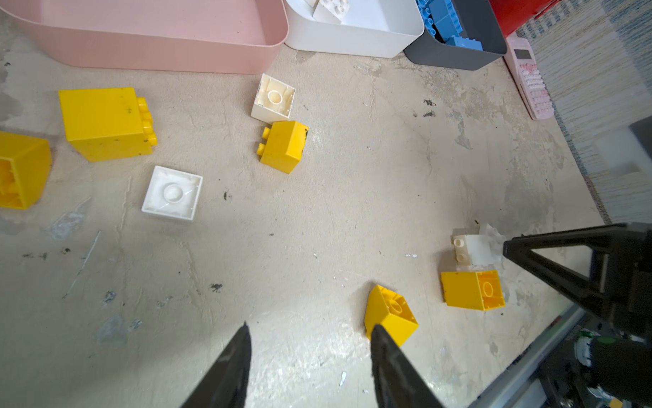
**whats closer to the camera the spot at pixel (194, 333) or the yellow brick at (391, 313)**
The spot at pixel (194, 333), by the look of it.

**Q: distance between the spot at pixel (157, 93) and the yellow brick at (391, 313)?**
Looks like 251mm.

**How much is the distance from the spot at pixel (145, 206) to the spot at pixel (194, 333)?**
approx 87mm

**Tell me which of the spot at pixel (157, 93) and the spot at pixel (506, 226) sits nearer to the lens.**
Looks like the spot at pixel (157, 93).

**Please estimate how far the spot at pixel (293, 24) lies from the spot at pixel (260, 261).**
My estimate is 207mm.

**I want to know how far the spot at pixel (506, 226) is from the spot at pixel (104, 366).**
I'd say 438mm.

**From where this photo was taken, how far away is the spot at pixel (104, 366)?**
Its depth is about 138mm.

